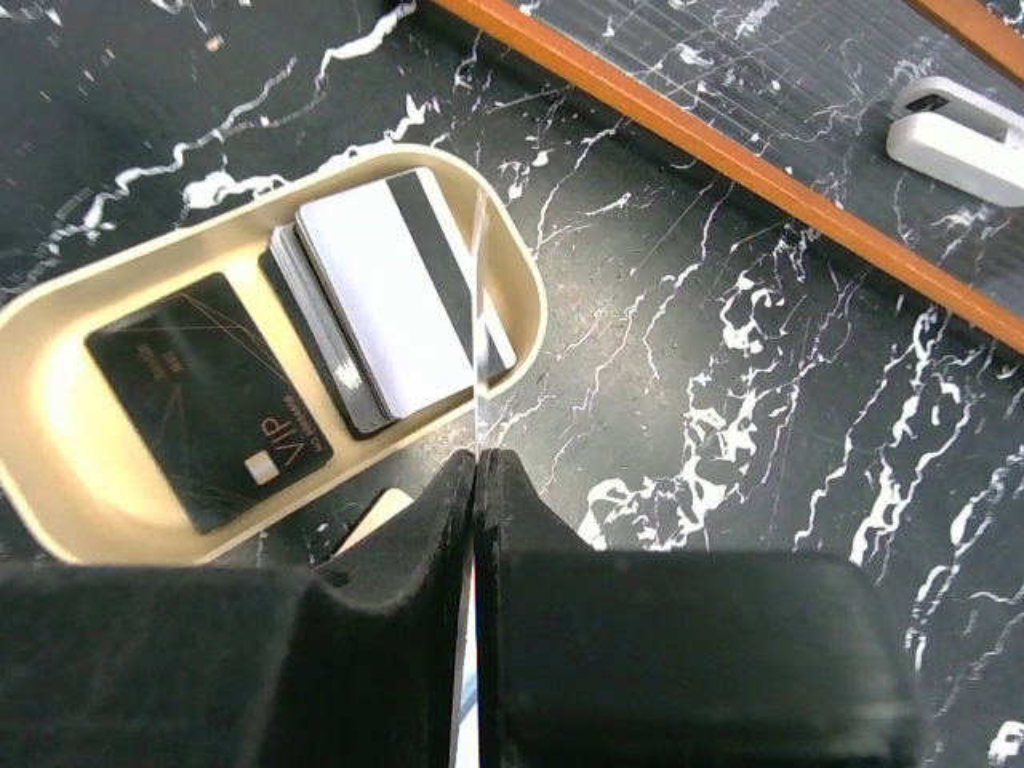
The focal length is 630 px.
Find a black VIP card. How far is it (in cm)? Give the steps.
Pixel: (210, 402)
Edge pixels: (154, 307), (267, 497)
Size in pixels = sqrt((267 - 154)^2 + (497 - 307)^2) = 221 px
Actual size: about 8.3 cm
Depth = focal length * actual size / size in pixels = 630 * 8.3 / 221 = 23.7 cm
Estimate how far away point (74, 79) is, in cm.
24.1
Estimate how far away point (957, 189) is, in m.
0.38
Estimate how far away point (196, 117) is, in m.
0.25
